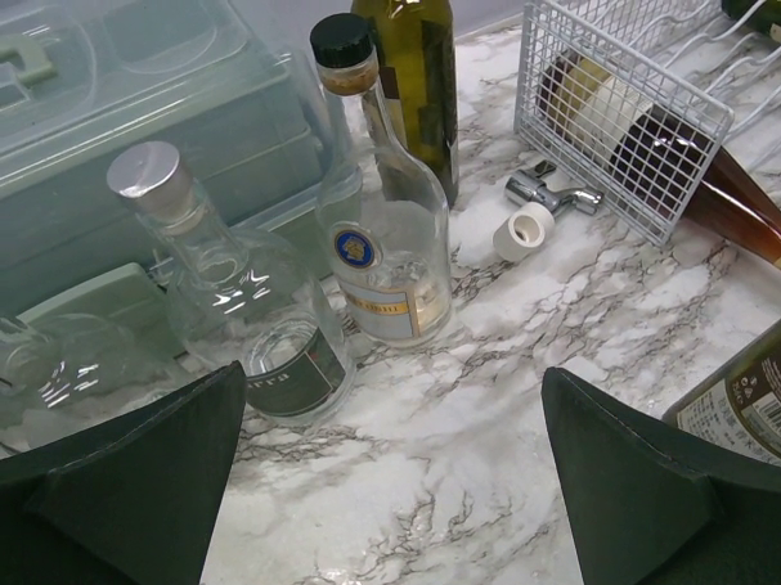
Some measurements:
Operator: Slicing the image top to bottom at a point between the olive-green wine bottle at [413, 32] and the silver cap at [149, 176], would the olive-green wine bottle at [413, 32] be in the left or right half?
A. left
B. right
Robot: B. right
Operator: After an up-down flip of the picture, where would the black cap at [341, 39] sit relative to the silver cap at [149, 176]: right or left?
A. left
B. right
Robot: B. right
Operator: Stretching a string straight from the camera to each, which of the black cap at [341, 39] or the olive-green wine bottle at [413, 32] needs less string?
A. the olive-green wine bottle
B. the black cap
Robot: B. the black cap
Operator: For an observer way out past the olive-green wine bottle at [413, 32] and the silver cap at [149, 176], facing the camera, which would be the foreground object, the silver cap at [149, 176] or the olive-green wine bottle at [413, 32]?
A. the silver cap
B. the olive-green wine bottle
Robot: B. the olive-green wine bottle
